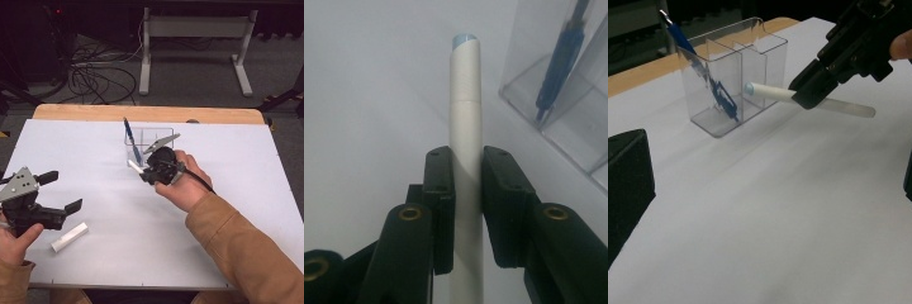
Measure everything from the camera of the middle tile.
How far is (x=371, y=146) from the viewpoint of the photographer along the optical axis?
18.6 cm

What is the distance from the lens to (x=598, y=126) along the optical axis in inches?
6.08

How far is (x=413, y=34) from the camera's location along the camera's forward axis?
0.746 ft

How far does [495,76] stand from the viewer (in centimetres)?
21.2

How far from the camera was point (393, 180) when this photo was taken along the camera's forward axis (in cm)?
17.7

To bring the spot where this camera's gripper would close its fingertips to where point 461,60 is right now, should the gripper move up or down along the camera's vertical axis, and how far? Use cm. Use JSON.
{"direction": "up", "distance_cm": 3.6}

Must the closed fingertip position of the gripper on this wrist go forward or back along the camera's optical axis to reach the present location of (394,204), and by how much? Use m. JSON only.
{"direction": "forward", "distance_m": 0.058}

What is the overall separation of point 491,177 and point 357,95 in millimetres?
156

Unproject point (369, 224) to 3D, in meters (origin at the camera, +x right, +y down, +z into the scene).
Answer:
(-0.053, 0.045, 0.165)

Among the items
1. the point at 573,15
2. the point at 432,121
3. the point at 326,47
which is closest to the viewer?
the point at 573,15

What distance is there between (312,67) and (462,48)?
172mm

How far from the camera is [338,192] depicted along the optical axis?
0.173m

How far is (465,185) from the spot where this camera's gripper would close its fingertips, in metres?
0.024

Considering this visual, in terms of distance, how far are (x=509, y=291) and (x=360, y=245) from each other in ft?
0.294

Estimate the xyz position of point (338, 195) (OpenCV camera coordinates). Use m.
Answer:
(-0.075, 0.028, 0.172)

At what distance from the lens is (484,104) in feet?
0.662

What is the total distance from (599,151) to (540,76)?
0.057m

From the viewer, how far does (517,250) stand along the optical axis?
76mm

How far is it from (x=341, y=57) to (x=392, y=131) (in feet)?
0.268

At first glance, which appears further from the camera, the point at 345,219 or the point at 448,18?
the point at 448,18

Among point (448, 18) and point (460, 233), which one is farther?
point (448, 18)

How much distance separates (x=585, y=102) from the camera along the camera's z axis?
0.146 m

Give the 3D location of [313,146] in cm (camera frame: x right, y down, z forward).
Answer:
(-9.9, -0.4, 18.5)

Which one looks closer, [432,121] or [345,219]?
[345,219]

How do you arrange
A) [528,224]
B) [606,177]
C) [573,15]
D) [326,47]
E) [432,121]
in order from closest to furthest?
[528,224], [573,15], [606,177], [432,121], [326,47]

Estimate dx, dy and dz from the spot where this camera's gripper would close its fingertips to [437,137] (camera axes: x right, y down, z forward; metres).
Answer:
(-0.014, -0.016, 0.078)

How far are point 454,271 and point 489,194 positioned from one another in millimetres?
27
